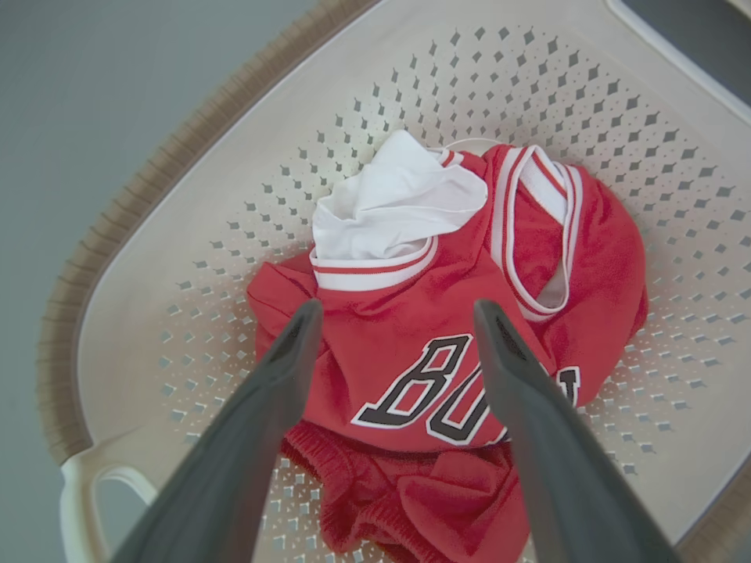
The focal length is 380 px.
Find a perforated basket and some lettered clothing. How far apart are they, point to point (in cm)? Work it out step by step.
Perforated basket: pixel (599, 118), depth ≈ 20.4 cm
Lettered clothing: pixel (599, 282), depth ≈ 22.2 cm
Gap across the image ≈ 9.1 cm
Depth gap = 22.2 − 20.4 = 1.8 cm
Distance = √(gap across the image² + depth gap²) = √(9.1² + 1.8²) = 9.3 cm
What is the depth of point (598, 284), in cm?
22.2
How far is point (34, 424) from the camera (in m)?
0.276
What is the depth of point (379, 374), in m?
0.193
